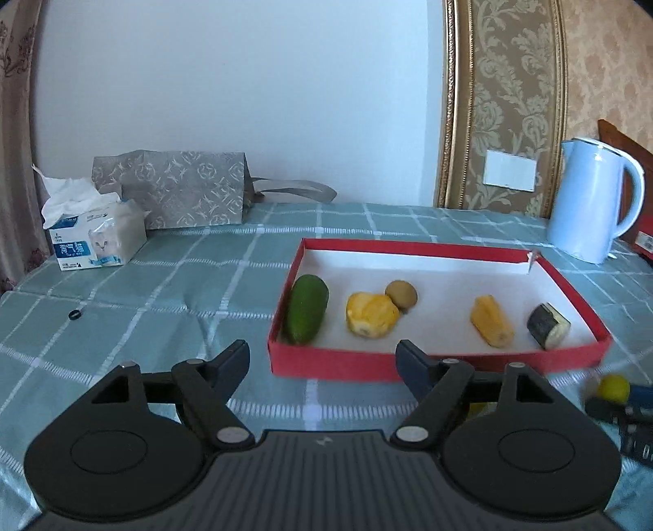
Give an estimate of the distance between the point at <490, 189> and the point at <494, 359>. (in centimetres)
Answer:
63.9 cm
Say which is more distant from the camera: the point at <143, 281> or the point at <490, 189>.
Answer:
the point at <490, 189>
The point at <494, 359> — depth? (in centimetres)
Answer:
18.6 cm
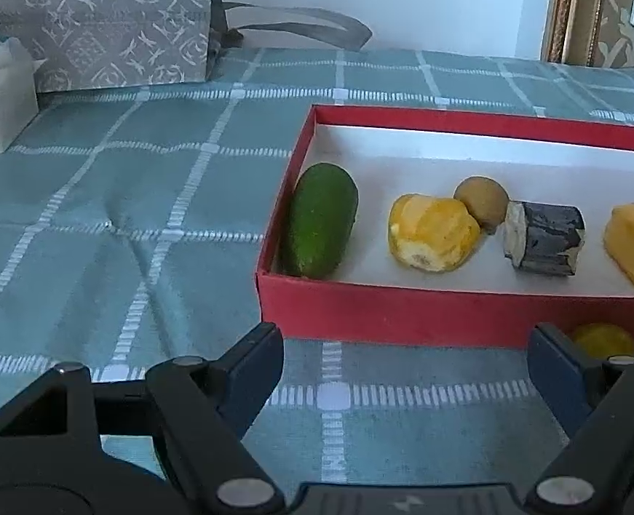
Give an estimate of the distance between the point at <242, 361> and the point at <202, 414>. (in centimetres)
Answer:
3.3 cm
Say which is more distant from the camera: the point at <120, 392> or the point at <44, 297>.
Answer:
the point at <44, 297>
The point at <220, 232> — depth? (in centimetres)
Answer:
29.6 cm
